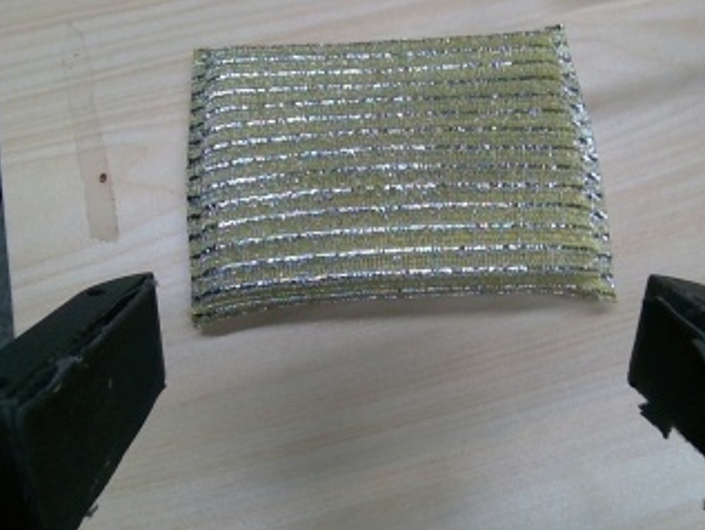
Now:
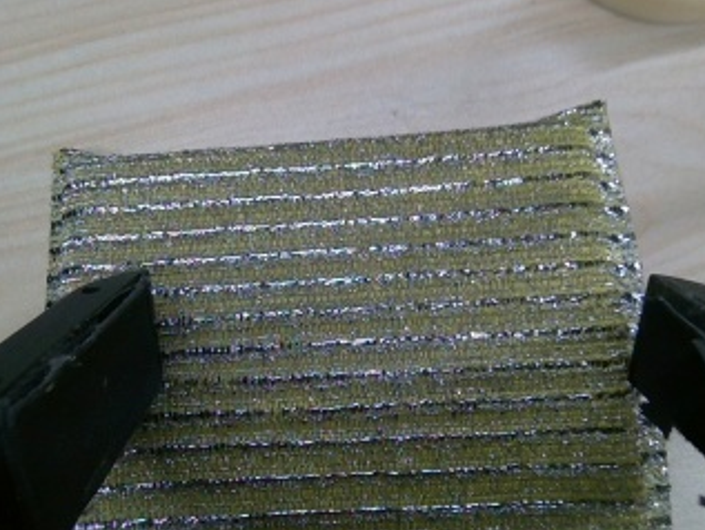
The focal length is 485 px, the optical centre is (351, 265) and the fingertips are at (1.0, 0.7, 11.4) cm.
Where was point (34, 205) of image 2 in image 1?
[175, 96]
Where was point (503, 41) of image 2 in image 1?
out of view
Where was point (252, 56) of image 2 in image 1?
[325, 2]
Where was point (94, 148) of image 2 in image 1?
[223, 48]
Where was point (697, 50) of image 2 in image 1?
[623, 1]
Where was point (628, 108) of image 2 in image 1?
[579, 35]
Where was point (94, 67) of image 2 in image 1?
[214, 8]
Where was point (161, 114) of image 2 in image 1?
[263, 38]
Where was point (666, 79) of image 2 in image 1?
[603, 17]
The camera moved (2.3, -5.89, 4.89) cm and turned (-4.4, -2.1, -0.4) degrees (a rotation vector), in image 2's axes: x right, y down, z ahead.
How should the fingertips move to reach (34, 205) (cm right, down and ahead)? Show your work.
Match in image 1: (175, 96)
Lens distortion: small
Corrected for the turn = (175, 96) rotated by (4.4, 2.1, 0.4) degrees = (191, 54)
Disparity in x = 191 - 34 = 157 px
Pixels from centre = 191 - 351 = -160 px
Depth = (focal length × move right - pixels from centre × move ahead) / disparity = (485 × 2.3 - (-160) × 4.89) / 157 = (1115.5 - (-782.4)) / 157 = 1897.9 / 157 = 12.1 cm
Right of the camera = (x - centre x) × depth / focal length = (34 - 351) × 12.1 / 485 = -7.9 cm
Down from the camera = (y - centre y) × depth / focal length = (205 - 265) × 12.1 / 485 = -1.5 cm
Offset = (right, down, depth) - fingertips = (-7.9, -1.5, 12.1) - (1.0, 0.7, 11.4) = (-8.9, -2.2, 0.7) cm
Between the fingers? no
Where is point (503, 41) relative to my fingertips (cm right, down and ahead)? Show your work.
Match in image 1: out of view, so can't triangulate
Depth by eye ≈ 12.3 cm
Right of the camera = (x - centre x) × depth / focal length = (503 - 351) × 12.3 / 485 = 3.9 cm
Down from the camera = (y - centre y) × depth / focal length = (41 - 265) × 12.3 / 485 = -5.7 cm
Offset = (right, down, depth) - fingertips = (3.9, -5.7, 12.3) - (1.0, 0.7, 11.4) = (2.9, -6.4, 0.9) cm
Between the fingers? no
